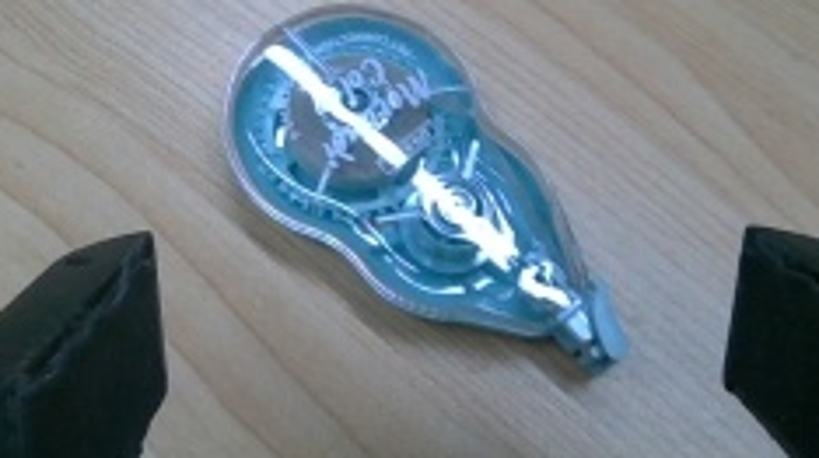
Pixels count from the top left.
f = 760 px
Sanity check: how long is the teal correction tape dispenser at [372, 159] really?
(1) 0.093 m
(2) 0.054 m
Answer: (1)
To pick up the teal correction tape dispenser at [372, 159], how wide is it across?
(1) 0.023 m
(2) 0.037 m
(3) 0.009 m
(4) 0.015 m
Answer: (2)
Find the distance between the teal correction tape dispenser at [372, 159] and the camera.
(1) 0.072 m
(2) 0.146 m
Answer: (2)
